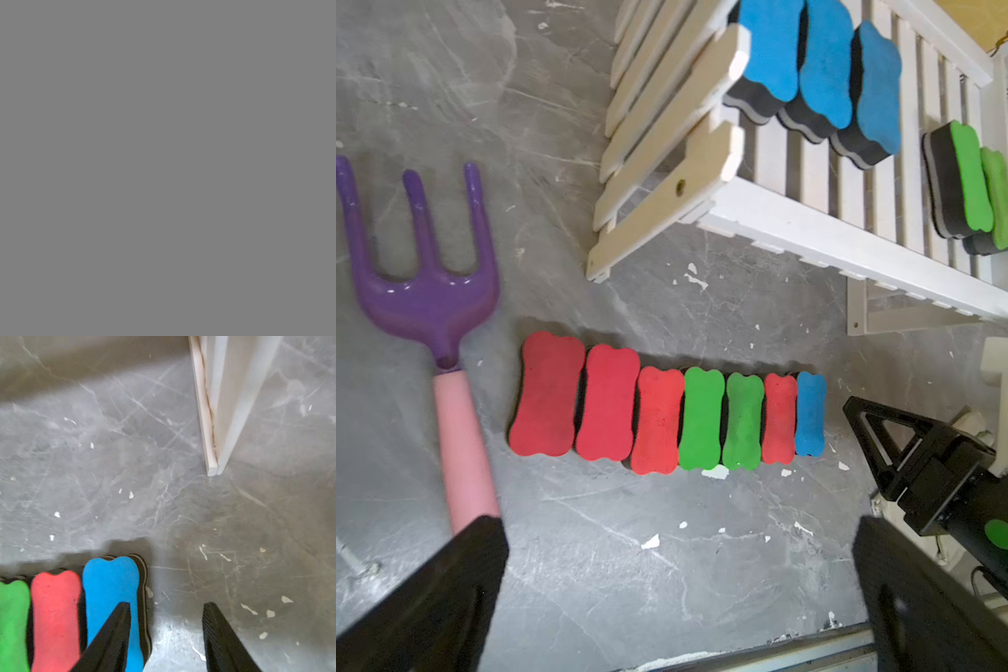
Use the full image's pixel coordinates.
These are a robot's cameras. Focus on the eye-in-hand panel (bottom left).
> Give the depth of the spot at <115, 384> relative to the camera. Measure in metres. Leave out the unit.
0.159
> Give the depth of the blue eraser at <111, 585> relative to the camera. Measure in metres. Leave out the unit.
0.121
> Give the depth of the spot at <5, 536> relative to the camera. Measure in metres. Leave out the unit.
0.159
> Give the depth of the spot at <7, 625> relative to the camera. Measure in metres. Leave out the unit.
0.129
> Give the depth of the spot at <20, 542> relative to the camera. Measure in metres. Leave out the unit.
0.157
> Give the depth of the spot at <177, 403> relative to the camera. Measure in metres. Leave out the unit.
0.148
